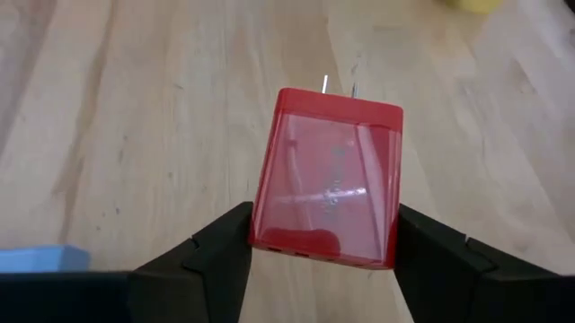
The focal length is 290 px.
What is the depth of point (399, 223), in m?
0.089
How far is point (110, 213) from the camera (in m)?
0.173
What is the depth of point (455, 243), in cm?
7.0
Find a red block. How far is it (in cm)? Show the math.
Position in the image: (324, 216)
Edges: (319, 259), (346, 97)
Apparent span = sqrt((346 - 319)^2 + (259 - 97)^2) = 164 px
Physical span ≈ 5.4 cm
Distance = focal length * physical span / apparent span = 290 * 5.4 / 164 = 9.5 cm
